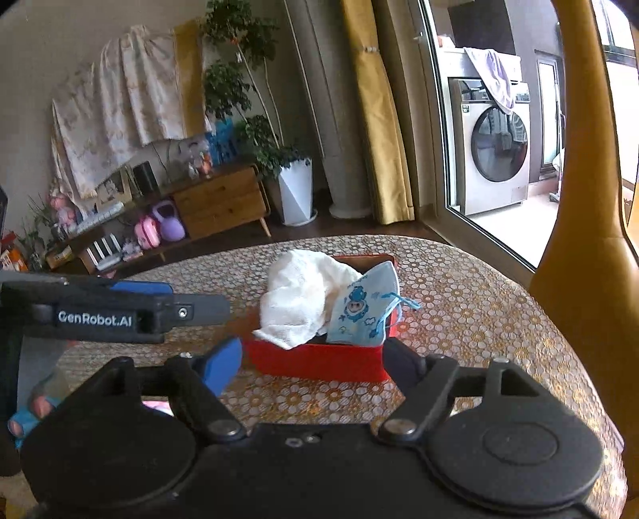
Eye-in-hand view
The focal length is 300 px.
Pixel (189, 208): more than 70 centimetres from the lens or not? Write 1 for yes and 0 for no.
1
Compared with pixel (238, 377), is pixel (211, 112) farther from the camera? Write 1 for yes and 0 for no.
1
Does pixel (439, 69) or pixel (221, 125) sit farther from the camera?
Pixel (221, 125).
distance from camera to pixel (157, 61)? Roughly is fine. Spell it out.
One hundred twenty-nine centimetres.
